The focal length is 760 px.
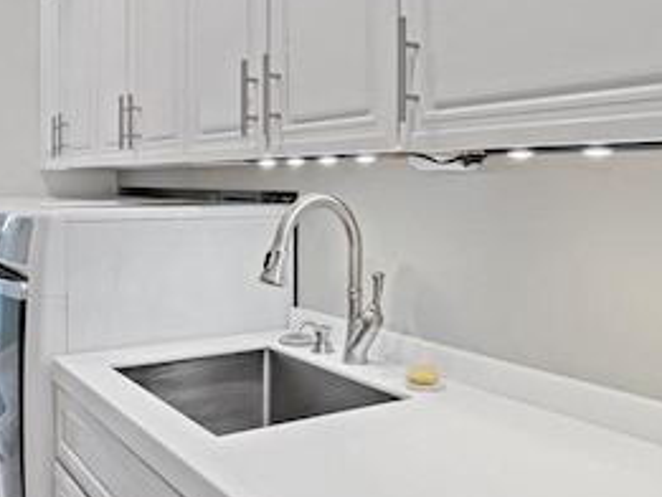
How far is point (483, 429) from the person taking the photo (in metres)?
1.32

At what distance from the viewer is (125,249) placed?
180cm

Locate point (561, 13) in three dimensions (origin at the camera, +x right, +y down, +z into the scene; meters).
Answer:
(0.29, -0.29, 0.94)

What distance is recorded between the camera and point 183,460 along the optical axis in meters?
1.14

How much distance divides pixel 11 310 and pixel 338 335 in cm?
82

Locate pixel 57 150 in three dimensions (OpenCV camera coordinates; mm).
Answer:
(-1032, -370, 2762)

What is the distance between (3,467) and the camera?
6.47 ft

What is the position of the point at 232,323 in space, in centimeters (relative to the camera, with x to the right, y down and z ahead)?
(-26, 19, 197)

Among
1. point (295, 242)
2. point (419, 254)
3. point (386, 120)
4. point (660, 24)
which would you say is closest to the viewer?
point (660, 24)

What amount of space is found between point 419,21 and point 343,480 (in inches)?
26.9

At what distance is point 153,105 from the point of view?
1975 mm

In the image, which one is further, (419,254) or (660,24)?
(419,254)

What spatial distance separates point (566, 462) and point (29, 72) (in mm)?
2564

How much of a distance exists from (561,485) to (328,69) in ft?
2.51

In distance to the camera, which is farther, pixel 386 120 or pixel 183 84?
pixel 183 84

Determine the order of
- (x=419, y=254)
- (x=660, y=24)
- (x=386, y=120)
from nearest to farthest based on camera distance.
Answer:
(x=660, y=24)
(x=386, y=120)
(x=419, y=254)

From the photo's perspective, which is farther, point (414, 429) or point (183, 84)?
point (183, 84)

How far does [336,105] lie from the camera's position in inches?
52.5

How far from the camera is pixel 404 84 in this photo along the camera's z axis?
1188 mm

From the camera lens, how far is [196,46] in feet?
5.71

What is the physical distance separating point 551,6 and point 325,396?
1.04m

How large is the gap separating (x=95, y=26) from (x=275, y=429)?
160 cm

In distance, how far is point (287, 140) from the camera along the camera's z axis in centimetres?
147
